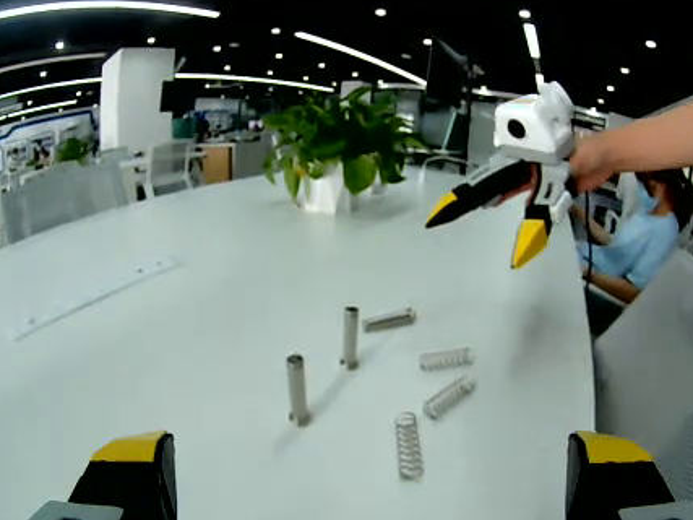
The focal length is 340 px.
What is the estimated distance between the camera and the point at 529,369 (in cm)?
29.2

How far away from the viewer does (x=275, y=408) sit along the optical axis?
24.4cm

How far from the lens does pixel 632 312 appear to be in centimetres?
28.5

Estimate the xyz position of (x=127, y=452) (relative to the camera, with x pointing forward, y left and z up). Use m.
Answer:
(0.072, 0.064, -0.053)

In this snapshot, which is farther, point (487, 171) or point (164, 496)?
point (487, 171)

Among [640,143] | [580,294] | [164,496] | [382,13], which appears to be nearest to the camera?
[164,496]

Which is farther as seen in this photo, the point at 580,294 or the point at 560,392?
the point at 580,294

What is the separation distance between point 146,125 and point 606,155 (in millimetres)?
5929

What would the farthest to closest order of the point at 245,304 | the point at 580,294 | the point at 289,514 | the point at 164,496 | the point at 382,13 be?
1. the point at 382,13
2. the point at 580,294
3. the point at 245,304
4. the point at 289,514
5. the point at 164,496

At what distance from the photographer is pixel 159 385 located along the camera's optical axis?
0.25m

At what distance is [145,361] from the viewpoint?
279mm

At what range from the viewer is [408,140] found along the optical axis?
749 millimetres

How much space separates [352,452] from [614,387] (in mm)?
273

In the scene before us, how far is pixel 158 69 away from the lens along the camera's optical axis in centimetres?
443.8

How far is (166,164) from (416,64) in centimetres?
482.9

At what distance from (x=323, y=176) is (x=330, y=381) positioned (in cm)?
56.6

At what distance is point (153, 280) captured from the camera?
44.1cm

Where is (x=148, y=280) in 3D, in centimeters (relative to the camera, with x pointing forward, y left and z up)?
(44.0, 28.8, -2.3)

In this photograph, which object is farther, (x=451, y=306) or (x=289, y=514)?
(x=451, y=306)

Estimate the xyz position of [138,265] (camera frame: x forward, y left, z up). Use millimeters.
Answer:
(485, 337, -2)

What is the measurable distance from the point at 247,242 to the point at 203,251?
81 mm

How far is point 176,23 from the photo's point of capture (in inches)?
151.27

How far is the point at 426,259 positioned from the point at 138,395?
0.46 metres
